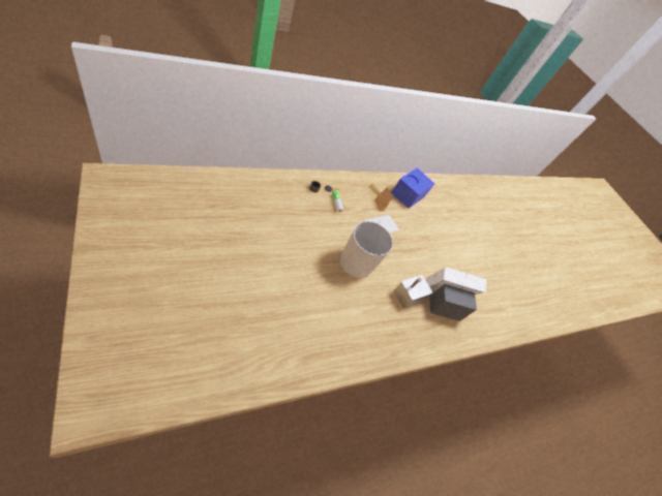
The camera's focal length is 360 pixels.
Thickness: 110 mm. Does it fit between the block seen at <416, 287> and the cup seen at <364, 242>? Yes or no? No
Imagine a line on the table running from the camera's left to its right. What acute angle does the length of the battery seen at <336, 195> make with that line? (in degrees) 77
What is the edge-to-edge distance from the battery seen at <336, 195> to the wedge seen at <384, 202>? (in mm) 115
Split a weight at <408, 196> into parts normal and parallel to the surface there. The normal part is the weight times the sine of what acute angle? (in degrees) 0
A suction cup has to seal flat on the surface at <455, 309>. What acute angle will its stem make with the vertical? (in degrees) 89
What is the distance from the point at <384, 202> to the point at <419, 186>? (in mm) 120
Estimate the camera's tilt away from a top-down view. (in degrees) 39
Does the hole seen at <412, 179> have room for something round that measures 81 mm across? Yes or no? No
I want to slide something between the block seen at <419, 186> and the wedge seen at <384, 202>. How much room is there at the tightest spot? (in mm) 56
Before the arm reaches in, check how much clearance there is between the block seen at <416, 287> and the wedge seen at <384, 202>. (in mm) 234
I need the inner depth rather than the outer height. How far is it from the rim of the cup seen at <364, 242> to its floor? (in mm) 102
